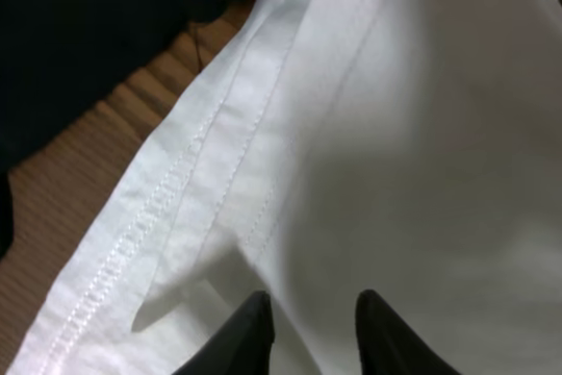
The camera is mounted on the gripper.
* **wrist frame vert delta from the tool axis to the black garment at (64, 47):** 6.5 cm up
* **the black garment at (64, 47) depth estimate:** 11.1 cm
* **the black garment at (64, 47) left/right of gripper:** left
